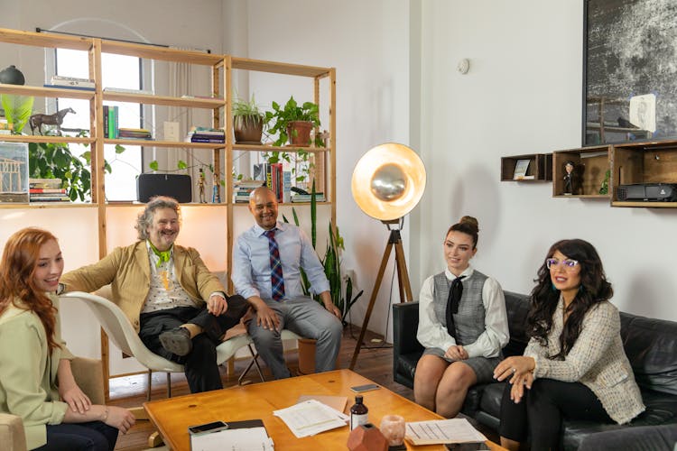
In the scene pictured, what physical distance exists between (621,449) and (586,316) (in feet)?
3.14

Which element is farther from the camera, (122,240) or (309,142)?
(309,142)

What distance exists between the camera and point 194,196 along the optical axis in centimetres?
768

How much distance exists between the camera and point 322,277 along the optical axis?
13.3 ft

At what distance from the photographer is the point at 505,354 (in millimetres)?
3221

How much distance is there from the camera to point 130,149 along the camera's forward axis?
7.66m

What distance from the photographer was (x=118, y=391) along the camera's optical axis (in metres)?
3.81

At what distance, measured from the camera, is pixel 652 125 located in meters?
3.05

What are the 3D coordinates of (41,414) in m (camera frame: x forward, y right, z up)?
(2.03, -1.00, -0.64)

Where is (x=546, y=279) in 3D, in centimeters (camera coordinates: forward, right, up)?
(279, 96, -25)

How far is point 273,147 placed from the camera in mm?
4344

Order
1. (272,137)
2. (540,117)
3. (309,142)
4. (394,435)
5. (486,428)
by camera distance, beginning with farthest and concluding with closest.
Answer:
1. (272,137)
2. (309,142)
3. (540,117)
4. (486,428)
5. (394,435)

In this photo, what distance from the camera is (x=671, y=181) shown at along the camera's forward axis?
3.01 meters

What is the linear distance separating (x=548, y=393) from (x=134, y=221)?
2647mm

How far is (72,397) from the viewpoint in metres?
2.21

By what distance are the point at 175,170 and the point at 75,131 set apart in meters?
1.26

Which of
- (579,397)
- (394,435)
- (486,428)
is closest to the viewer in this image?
(394,435)

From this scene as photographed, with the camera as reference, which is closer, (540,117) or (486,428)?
(486,428)

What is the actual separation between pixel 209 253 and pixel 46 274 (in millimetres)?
1969

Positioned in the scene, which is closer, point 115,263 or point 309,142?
point 115,263

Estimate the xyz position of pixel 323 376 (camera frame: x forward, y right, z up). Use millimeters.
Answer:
(2848, -70, -714)

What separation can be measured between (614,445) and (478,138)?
2856 mm

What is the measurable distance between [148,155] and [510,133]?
516 centimetres
